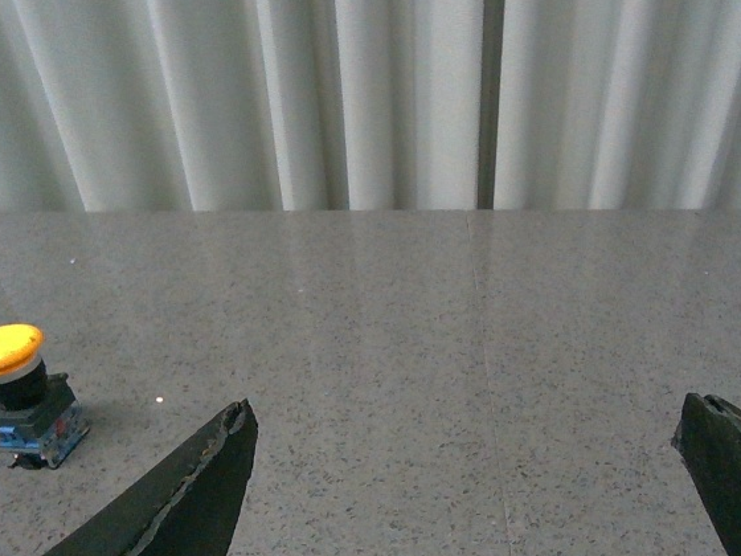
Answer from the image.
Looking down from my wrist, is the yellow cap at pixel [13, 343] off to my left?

yes

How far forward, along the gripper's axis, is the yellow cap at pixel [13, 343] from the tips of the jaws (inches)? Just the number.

5.9

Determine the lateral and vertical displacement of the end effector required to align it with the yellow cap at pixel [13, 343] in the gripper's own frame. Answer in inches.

8.6 to the left and 3.5 down

